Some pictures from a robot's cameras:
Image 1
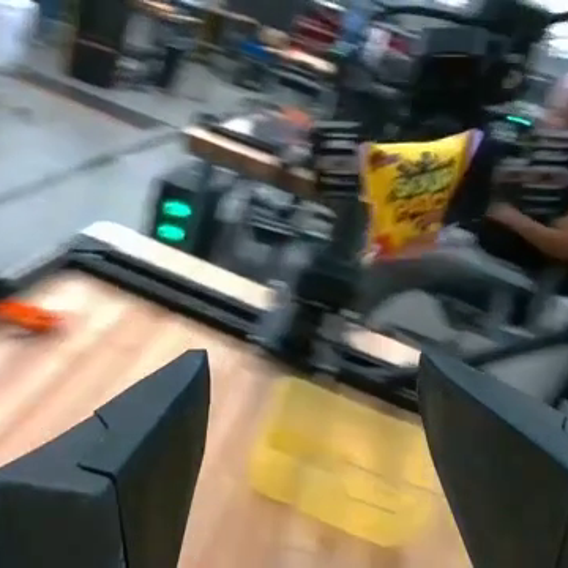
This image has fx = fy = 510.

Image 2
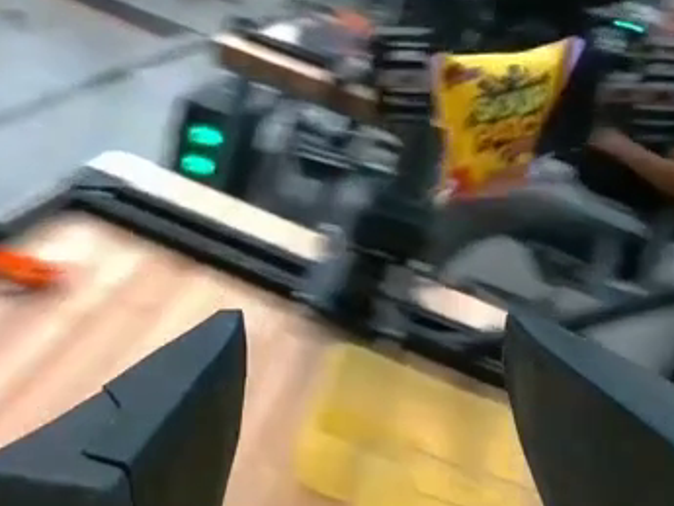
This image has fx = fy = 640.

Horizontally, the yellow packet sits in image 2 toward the right.
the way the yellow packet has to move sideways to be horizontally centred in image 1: left.
